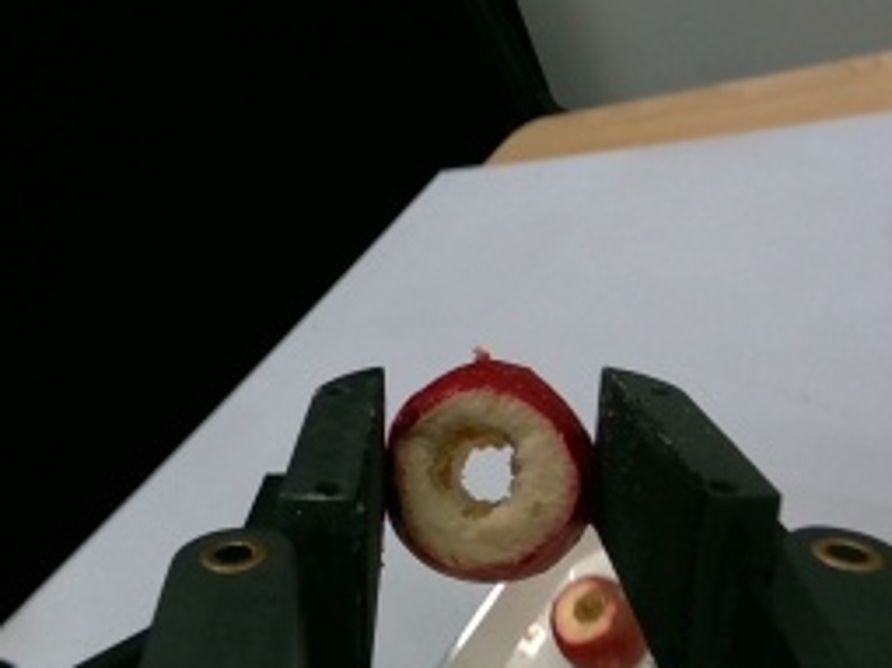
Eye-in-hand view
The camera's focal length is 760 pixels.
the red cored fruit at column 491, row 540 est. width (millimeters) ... 23
